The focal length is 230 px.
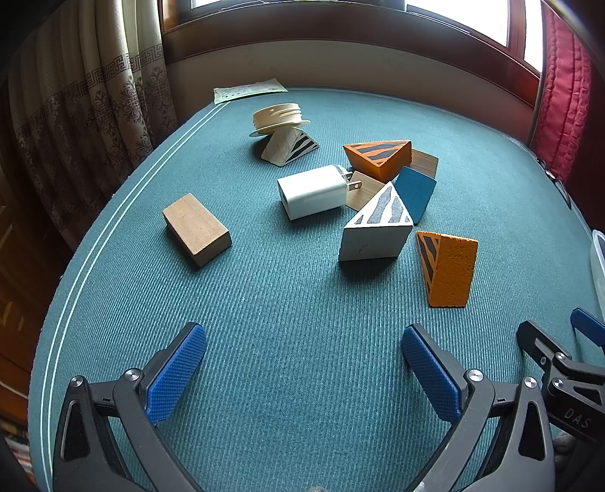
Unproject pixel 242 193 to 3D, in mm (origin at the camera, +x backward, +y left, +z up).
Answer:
(-180, 49, 51)

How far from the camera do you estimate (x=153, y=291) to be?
4.92 inches

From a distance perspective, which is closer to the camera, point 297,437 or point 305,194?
point 297,437

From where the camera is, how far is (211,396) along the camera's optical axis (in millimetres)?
92

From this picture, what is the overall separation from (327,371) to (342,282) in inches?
2.01

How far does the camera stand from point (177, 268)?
0.136 m

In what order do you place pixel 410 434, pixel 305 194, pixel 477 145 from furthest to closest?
1. pixel 477 145
2. pixel 305 194
3. pixel 410 434

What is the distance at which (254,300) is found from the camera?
12.4cm

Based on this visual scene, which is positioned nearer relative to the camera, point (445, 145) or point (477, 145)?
point (445, 145)

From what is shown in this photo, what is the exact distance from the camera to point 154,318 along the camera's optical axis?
0.375ft

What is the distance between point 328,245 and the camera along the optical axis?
0.147 metres

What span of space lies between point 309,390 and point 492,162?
0.378 metres

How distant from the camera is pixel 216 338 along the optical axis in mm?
111

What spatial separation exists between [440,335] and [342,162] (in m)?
0.173

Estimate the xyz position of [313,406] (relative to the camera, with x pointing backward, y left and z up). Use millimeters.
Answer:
(-91, -5, -69)

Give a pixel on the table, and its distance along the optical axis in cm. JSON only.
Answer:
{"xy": [303, 303], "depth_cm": 12.4}

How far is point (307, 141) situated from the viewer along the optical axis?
20.8cm

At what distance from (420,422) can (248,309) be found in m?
0.109
